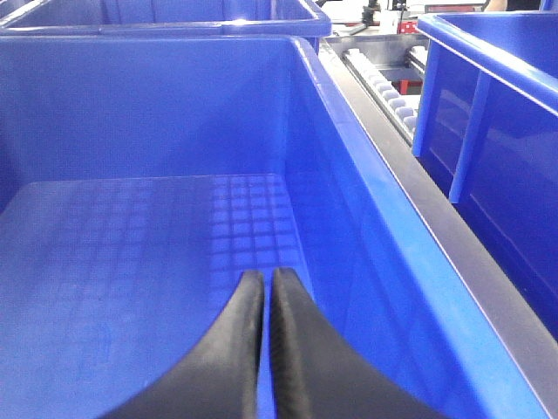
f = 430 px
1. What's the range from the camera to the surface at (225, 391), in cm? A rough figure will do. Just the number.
6
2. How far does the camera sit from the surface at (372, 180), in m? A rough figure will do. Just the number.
0.21
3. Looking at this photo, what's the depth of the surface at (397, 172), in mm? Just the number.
503
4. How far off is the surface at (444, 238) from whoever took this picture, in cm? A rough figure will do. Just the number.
41
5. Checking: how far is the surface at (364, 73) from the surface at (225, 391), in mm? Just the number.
868
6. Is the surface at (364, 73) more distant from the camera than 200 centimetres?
no
